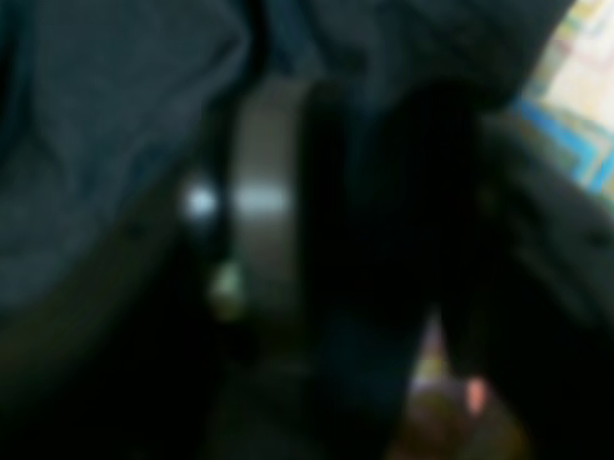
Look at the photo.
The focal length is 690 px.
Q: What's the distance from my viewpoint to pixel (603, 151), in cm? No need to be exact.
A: 10 cm.
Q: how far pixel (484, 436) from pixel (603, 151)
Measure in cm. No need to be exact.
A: 5 cm.
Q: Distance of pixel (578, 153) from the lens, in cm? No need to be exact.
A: 10 cm.
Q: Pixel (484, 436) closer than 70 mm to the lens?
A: No.
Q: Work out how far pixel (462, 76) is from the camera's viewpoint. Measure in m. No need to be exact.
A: 0.10 m.
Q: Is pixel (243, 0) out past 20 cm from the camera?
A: No.
